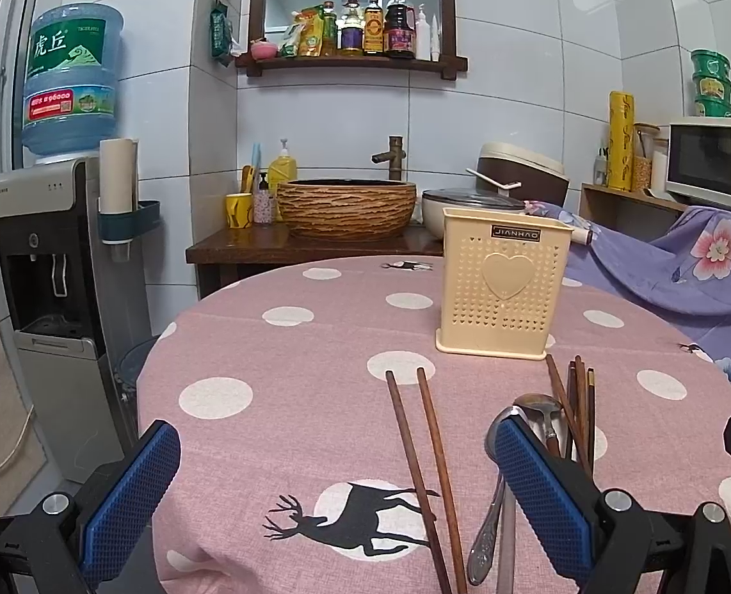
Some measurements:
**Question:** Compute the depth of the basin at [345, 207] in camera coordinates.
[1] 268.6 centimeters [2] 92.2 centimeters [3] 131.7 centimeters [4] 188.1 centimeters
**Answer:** [2] 92.2 centimeters

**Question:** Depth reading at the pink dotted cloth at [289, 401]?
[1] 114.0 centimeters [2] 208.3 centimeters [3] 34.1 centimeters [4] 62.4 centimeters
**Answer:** [3] 34.1 centimeters

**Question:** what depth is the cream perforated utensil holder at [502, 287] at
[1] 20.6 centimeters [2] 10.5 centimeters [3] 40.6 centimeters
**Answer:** [3] 40.6 centimeters

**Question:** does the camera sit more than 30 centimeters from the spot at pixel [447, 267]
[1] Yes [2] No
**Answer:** [1] Yes

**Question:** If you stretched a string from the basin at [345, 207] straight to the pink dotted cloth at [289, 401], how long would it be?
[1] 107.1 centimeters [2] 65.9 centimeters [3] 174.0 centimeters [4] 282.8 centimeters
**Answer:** [2] 65.9 centimeters

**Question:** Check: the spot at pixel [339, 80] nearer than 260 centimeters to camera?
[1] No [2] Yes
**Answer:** [2] Yes

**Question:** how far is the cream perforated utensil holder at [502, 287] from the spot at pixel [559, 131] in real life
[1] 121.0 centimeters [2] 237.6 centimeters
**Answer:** [1] 121.0 centimeters

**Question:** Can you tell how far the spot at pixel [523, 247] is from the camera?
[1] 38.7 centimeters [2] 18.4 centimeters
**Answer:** [1] 38.7 centimeters

